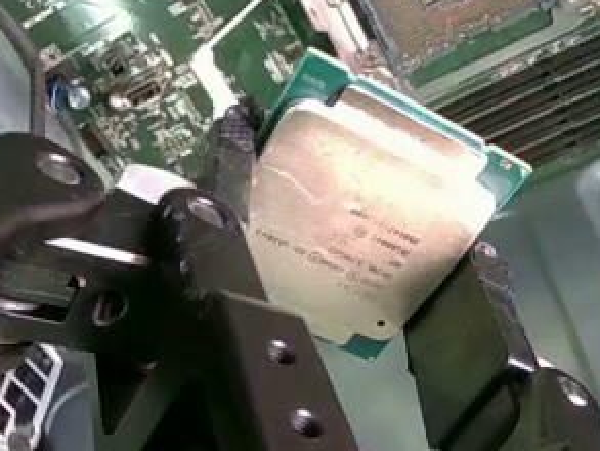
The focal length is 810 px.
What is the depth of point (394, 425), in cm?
25.7
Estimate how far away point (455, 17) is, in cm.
27.3
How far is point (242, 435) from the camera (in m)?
0.076
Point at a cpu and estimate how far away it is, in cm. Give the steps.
Location: (388, 220)
Edges: (256, 158), (453, 267)
Size in pixels = sqrt((453 - 256)^2 + (267 - 158)^2) = 225 px
Actual size ≈ 4.2 cm
Distance from the camera = focal length * actual size / size in pixels = 810 * 4.2 / 225 = 15.1 cm
